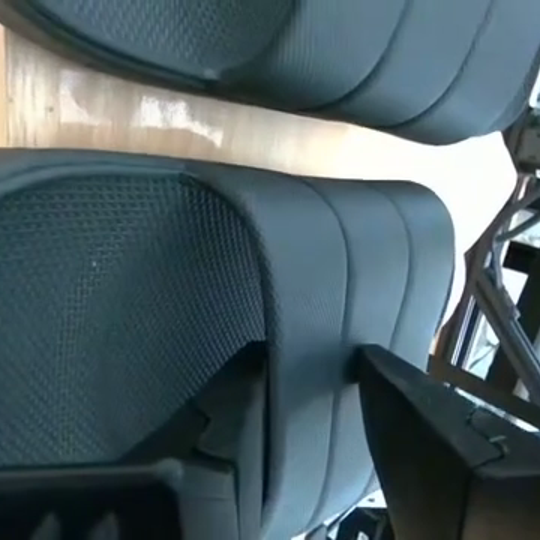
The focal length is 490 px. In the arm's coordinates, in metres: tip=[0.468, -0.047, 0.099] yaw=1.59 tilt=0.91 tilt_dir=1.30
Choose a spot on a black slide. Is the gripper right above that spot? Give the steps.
Black slide: pixel (42, 285)
Going straight down, the gripper lands at: (315, 359)
Gap right in the picture ≈ -0.040 m
Gap up in the picture ≈ 0.028 m
Picture right, in the arm's axes = (cos(yaw), sin(yaw)) = (cos(1.59), sin(1.59)) = (-0.019, 1.000)
Picture up, in the arm's axes = (-sin(yaw), cos(yaw)) = (-1.000, -0.019)
Move = gap right · picture right + gap up · picture up = -0.040 · (-0.019, 1.000) + 0.028 · (-1.000, -0.019) = (-0.027, -0.041) m
New position = tip + move = (0.468, -0.047) + (-0.027, -0.041) = (0.441, -0.088) m
Length of the move = √((-0.027)² + (-0.041)²) = 0.049 m
Lined up (within 0.02 m)? 0.049 ≥ 0.02, so no
